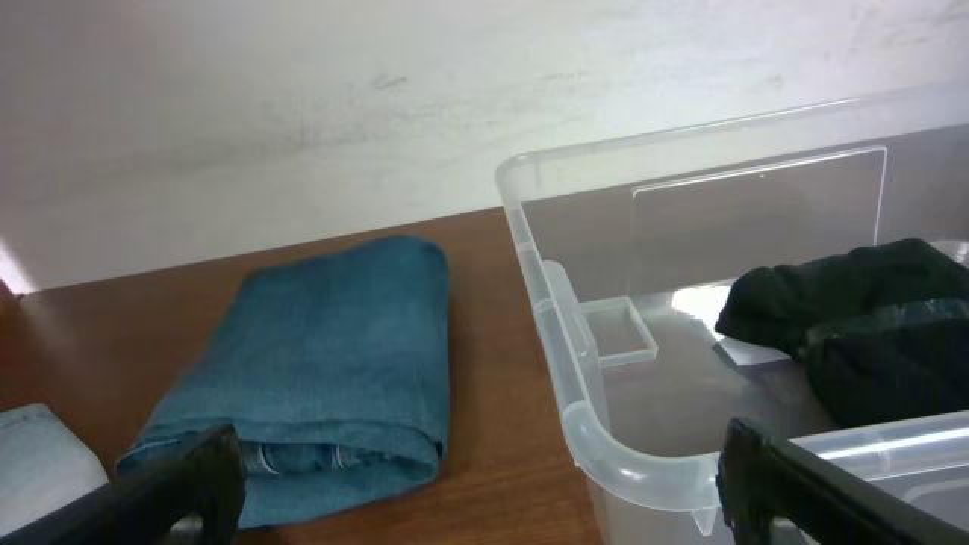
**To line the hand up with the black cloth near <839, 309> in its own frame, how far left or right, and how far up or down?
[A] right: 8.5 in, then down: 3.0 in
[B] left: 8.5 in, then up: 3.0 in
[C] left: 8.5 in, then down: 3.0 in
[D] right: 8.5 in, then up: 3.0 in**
[A]

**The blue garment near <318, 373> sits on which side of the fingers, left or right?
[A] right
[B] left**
[B]

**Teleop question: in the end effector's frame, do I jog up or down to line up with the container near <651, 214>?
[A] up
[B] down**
[B]

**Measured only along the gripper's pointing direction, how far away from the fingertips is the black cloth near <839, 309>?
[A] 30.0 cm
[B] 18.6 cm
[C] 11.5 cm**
[B]

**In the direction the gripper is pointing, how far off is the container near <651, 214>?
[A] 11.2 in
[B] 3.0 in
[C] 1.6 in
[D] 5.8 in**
[A]

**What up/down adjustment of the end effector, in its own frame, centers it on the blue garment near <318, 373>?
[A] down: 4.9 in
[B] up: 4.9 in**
[A]

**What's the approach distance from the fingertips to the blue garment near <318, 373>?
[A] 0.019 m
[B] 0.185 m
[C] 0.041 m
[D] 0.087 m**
[B]

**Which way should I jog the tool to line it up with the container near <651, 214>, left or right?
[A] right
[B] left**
[A]

